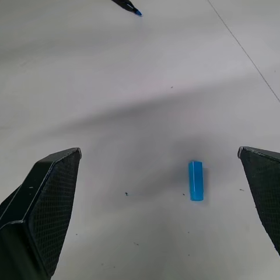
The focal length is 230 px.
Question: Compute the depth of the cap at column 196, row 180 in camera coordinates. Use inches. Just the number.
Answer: 7.6

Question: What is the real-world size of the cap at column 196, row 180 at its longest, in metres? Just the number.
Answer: 0.035

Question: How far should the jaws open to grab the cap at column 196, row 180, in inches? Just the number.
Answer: 0.5

